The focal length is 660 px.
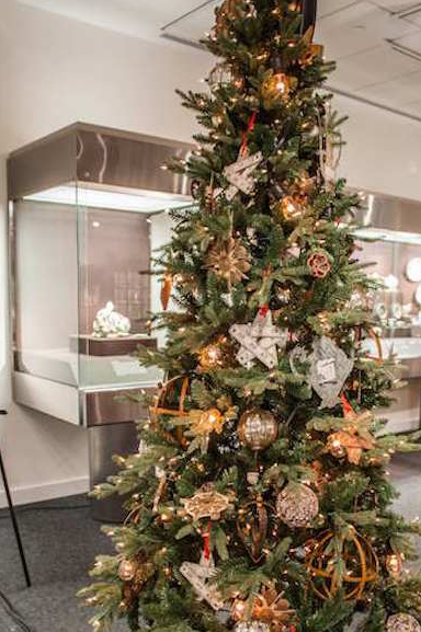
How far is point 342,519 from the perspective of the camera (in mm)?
1615

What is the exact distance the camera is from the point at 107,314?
153 inches

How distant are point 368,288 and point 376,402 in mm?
320

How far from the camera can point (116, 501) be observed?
12.5ft

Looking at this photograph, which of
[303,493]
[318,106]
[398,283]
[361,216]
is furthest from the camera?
[398,283]

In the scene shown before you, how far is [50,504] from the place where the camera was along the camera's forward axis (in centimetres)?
410

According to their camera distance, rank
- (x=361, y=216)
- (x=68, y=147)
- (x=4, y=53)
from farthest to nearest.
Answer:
(x=361, y=216) → (x=4, y=53) → (x=68, y=147)

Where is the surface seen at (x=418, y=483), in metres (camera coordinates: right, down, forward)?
(1.49, 1.21, 4.54)

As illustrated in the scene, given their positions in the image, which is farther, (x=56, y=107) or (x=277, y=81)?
(x=56, y=107)

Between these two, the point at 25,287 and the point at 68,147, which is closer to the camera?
the point at 68,147

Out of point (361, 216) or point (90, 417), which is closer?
point (90, 417)

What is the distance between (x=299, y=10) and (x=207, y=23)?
2541 mm

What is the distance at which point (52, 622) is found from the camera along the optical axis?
2.61 m

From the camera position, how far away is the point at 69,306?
12.0ft

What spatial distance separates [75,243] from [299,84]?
1952mm

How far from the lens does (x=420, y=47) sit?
14.8ft

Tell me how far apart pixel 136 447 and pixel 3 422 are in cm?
86

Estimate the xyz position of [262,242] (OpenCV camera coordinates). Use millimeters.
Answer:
(144, -196, 1818)

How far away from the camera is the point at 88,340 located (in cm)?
354

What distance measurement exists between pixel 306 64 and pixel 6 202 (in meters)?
2.62

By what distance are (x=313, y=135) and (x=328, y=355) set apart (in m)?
0.62

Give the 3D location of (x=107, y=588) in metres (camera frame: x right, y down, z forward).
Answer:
(-0.29, 0.76, 1.81)

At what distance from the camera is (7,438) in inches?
160
